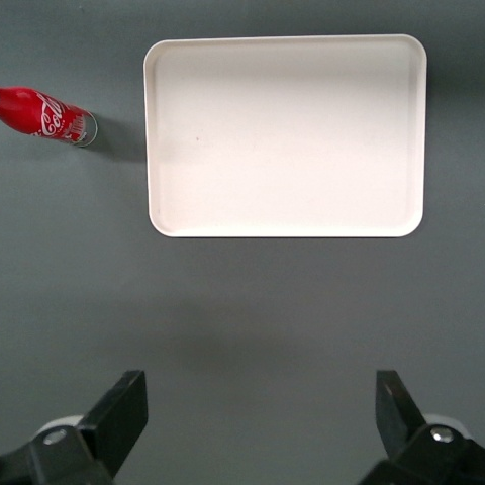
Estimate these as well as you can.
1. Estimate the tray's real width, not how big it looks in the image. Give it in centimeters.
27.0cm
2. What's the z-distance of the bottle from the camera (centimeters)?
43.2cm
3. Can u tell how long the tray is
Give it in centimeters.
38.3cm
